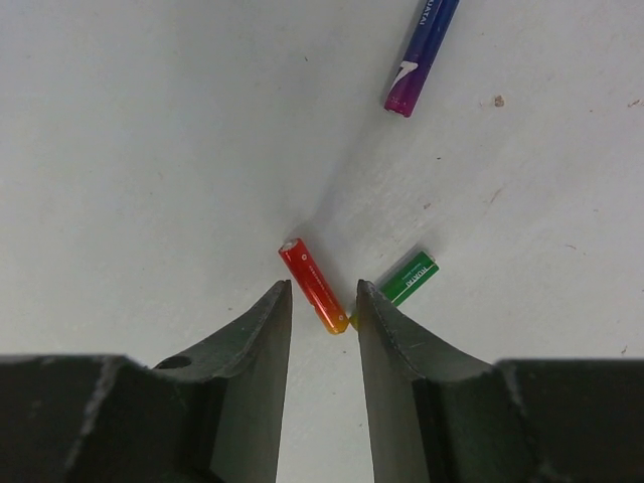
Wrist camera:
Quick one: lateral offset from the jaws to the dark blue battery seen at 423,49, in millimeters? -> right: 34 mm
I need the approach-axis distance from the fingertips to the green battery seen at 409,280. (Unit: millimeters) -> 9 mm
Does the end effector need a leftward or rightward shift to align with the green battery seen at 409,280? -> right
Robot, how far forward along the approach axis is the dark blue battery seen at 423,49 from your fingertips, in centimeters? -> 5.2 cm
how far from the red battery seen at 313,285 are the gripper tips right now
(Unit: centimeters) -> 0.8 cm
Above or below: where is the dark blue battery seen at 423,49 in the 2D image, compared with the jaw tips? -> above
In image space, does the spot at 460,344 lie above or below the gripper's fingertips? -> below
